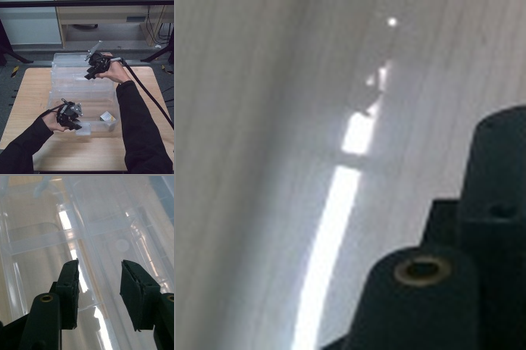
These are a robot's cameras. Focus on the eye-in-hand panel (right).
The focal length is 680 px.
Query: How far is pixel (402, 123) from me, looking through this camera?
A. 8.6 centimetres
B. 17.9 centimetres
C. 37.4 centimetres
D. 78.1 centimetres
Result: B
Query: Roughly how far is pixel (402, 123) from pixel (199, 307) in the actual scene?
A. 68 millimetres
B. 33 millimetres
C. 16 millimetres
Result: A
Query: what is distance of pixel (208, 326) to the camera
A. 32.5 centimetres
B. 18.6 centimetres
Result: B
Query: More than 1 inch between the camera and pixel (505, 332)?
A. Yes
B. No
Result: A
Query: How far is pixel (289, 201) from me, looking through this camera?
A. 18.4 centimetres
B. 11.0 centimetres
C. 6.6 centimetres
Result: A
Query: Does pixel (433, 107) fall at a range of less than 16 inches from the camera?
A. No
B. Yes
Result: B
